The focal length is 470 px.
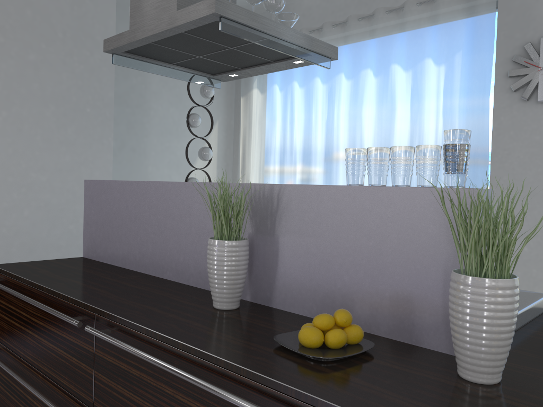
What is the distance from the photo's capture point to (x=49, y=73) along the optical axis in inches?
145

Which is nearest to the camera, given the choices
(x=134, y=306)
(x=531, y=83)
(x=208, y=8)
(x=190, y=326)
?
(x=190, y=326)

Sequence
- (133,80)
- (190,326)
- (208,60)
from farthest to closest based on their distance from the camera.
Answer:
(133,80)
(208,60)
(190,326)

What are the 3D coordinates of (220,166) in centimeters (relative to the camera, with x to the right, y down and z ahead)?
(-67, -48, 615)

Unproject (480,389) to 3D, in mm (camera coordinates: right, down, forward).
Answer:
(462, 411, 1039)

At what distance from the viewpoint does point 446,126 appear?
424 centimetres

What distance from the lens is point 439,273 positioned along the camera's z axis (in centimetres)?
128

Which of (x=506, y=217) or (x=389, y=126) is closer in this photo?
(x=506, y=217)

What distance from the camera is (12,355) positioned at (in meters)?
2.17

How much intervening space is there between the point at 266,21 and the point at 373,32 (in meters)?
2.85

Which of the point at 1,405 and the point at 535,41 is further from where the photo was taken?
the point at 535,41

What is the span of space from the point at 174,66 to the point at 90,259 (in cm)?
129

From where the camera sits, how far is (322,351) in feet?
3.95

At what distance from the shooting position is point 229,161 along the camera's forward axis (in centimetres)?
626

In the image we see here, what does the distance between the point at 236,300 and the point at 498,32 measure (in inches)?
137

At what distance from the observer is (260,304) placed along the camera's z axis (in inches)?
68.3

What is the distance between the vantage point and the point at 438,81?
14.0 ft

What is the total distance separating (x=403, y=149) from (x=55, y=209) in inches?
126

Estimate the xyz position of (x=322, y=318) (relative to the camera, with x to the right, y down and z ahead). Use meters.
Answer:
(0.14, 0.31, 1.26)

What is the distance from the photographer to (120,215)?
243 cm

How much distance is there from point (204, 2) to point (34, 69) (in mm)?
2176

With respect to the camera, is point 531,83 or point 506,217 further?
point 531,83

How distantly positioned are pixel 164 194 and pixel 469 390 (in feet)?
5.01
